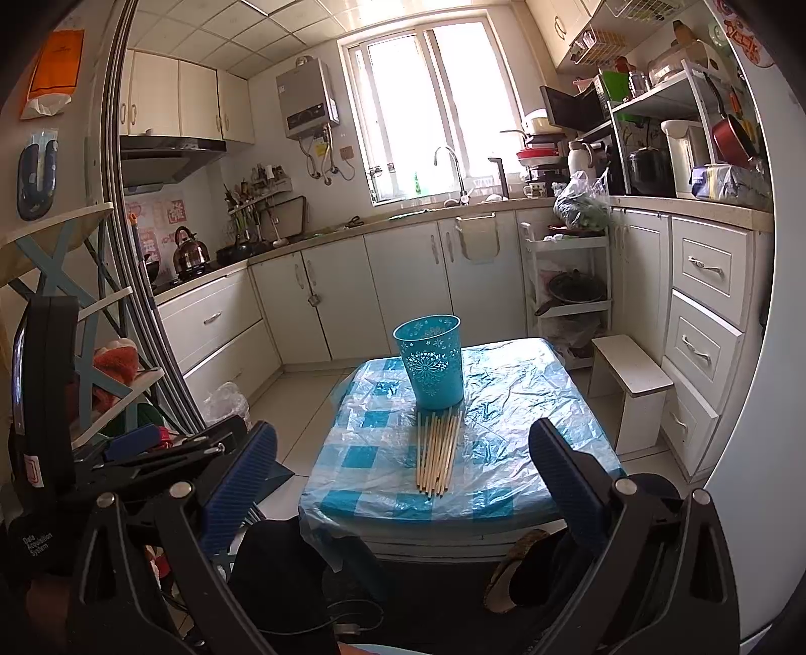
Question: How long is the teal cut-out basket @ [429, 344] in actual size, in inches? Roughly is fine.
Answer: Around 8 in, longest side.

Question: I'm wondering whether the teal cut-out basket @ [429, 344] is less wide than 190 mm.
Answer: yes

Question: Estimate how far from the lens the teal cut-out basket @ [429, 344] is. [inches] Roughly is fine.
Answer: 22 in.

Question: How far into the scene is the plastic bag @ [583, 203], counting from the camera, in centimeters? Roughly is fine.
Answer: About 99 cm.

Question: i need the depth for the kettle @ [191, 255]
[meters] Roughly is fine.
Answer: I'd estimate 1.46 m.

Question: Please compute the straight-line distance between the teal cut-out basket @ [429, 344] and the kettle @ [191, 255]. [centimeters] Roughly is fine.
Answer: 165 cm or so.

